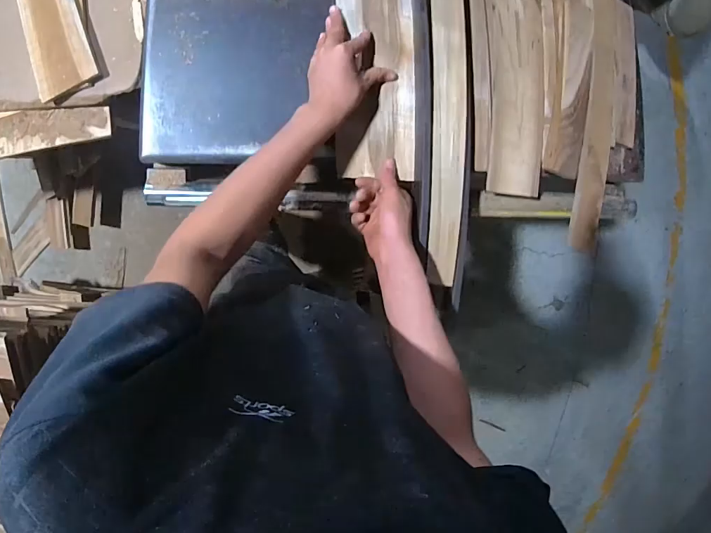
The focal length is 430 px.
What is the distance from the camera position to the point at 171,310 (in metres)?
0.303

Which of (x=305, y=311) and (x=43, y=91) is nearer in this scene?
(x=305, y=311)

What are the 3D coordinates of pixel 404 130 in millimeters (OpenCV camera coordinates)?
(76, -192, 601)

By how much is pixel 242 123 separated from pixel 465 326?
124.1 cm

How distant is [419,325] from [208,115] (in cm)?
40.6

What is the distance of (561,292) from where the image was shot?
5.385 ft

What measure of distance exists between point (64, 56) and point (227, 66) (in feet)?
0.870

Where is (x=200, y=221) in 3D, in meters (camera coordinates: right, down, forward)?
(-0.146, -0.041, 0.388)

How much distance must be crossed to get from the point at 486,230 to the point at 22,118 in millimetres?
1454

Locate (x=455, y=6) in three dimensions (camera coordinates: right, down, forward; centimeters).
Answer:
(16.0, -35.4, 52.1)

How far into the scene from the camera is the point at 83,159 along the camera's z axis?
1.054 meters

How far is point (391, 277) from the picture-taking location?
1.782ft

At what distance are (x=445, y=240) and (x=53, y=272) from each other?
1.353 meters

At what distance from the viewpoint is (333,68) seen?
0.497 m

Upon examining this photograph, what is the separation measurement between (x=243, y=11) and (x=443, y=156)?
35.6 centimetres

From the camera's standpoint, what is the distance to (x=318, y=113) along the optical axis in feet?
1.595

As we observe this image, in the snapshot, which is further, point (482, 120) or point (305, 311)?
point (482, 120)

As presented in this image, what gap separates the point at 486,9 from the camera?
56.4 cm

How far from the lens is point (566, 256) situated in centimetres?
159.2

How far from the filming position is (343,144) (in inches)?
22.87

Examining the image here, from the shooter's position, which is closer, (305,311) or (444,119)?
(305,311)
